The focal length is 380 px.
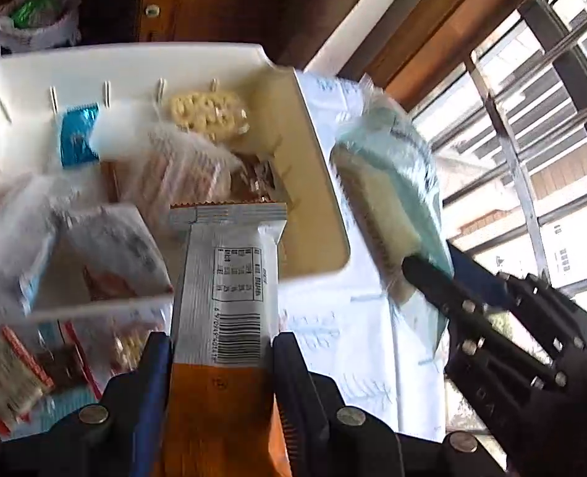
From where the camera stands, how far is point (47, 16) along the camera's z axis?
83.5 cm

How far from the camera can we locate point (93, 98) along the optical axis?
1.154 feet

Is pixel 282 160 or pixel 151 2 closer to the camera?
pixel 282 160

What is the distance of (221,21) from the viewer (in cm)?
83.3

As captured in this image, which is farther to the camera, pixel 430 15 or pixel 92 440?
pixel 430 15

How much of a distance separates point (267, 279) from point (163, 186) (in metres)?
0.218

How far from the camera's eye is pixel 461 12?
55.7 centimetres

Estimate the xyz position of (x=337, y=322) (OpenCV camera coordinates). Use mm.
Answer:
(49, 89, 403)

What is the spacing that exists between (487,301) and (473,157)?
1467 mm

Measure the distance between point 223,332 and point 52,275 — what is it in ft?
0.731

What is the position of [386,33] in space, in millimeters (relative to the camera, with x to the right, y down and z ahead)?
(214, -426, 707)

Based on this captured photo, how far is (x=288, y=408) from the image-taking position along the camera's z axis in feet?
0.290

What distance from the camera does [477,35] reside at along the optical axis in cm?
60.5

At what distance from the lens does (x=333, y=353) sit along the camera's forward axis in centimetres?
39.0

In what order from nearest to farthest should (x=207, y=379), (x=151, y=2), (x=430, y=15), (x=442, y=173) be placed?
(x=207, y=379) → (x=430, y=15) → (x=151, y=2) → (x=442, y=173)

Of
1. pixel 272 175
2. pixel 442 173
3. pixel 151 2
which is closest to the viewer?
pixel 272 175

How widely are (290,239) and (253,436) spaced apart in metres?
0.307

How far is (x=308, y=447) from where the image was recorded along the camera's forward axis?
7.2cm

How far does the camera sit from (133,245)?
25.1cm

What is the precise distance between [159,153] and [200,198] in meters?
0.054

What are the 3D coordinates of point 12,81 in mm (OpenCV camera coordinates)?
(-265, -160, 275)

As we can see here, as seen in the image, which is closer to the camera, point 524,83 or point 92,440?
point 92,440

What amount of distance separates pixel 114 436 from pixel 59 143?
0.366m
